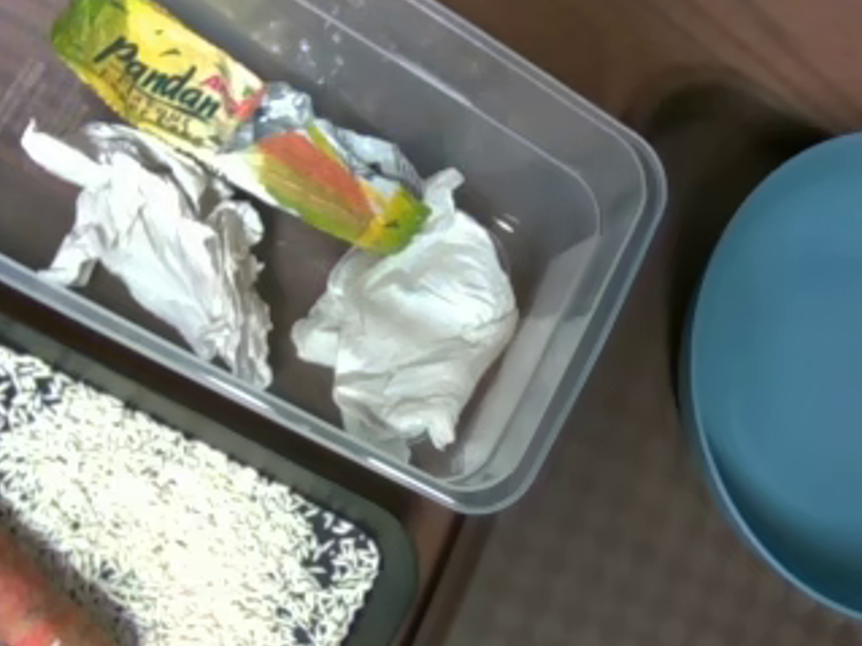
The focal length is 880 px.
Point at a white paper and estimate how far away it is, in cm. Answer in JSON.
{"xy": [166, 228], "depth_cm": 29.5}
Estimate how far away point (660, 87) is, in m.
0.389
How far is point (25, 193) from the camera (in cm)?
32.1
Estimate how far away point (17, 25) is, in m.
0.324
